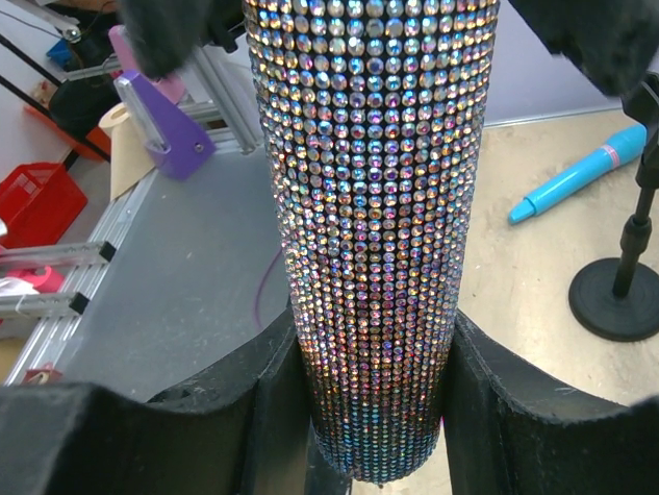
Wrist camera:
Comparing point (75,84) and point (654,333), the more distant object is point (75,84).
Relative to the camera, point (286,172) sits at a depth of 79 millimetres.
Relative to the camera, point (22,178) sits at a depth of 2592 millimetres.
Measured from the camera, the farther of point (612,123) and point (355,378) is point (612,123).
Point (288,102) sits 71 millimetres from the camera.
Measured in 3D, the distance from point (355,378) to point (612,123) is 755 millimetres.
